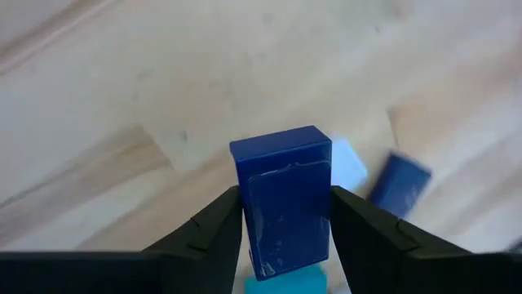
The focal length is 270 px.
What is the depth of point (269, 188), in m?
0.089
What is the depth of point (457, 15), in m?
0.185
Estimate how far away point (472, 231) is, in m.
0.256
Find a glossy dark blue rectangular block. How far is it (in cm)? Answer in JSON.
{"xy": [283, 158], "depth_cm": 8.7}
